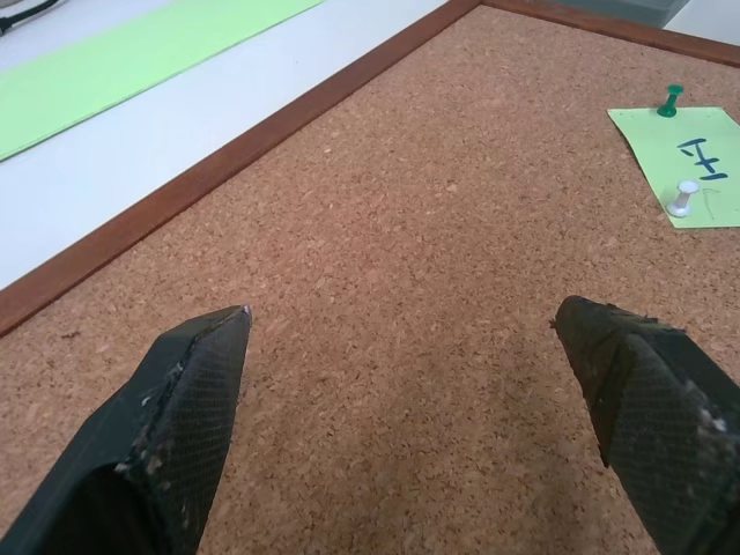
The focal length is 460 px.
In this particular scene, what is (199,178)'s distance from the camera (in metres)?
0.20

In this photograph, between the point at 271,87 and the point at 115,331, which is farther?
the point at 271,87

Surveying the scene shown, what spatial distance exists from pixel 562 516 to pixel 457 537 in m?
0.03

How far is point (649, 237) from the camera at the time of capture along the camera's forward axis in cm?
16.2

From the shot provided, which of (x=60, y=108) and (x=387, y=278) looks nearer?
(x=387, y=278)

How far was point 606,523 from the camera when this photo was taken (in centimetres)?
10.7

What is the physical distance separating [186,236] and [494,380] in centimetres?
12.4

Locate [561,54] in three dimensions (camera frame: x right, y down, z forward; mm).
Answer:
(104, -124, 246)

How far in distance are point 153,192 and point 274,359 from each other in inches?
4.01

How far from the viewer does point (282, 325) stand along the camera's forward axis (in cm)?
14.7

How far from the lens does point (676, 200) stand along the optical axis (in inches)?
6.52

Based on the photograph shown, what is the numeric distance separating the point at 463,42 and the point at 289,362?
218mm

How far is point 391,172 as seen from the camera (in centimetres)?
19.1

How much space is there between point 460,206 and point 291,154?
8.0 centimetres

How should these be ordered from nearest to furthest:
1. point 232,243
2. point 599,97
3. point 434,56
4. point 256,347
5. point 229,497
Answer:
point 229,497, point 256,347, point 232,243, point 599,97, point 434,56

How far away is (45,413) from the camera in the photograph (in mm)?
133

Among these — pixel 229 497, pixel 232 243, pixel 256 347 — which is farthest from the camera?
pixel 232 243

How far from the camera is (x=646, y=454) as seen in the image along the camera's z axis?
7.1 centimetres

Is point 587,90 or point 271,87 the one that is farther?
point 271,87

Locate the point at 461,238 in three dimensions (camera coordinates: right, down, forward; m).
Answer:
(0.033, -0.015, 0.166)

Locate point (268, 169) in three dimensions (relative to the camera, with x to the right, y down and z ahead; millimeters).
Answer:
(-44, -48, 198)

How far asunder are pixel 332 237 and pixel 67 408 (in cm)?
10.0

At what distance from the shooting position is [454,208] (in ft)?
0.58
